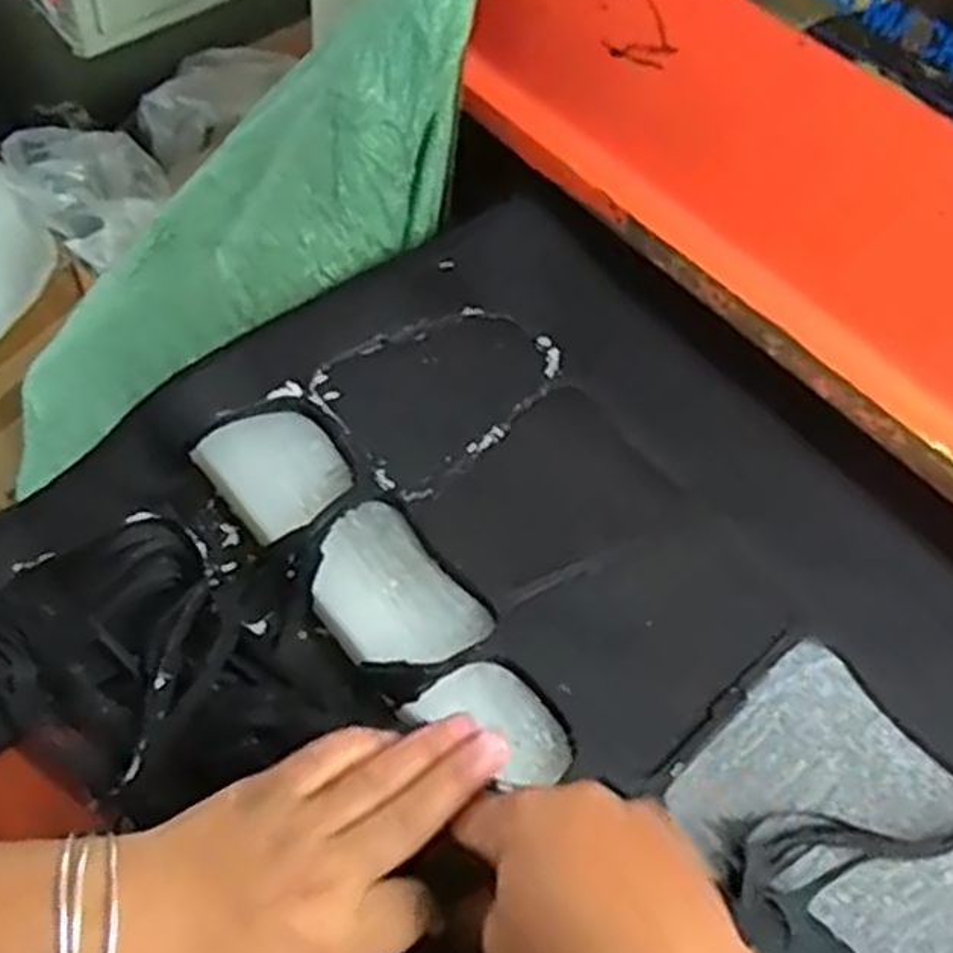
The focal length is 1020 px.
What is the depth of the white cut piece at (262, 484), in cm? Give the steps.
Endpoints: (234, 419), (314, 519)
Real span ≈ 7.7 cm
Apparent span = sqrt((314 - 234)^2 + (519 - 419)^2) = 128 px
Distance from the camera = focal length * real span / apparent span = 1020 * 7.7 / 128 = 61.4 cm
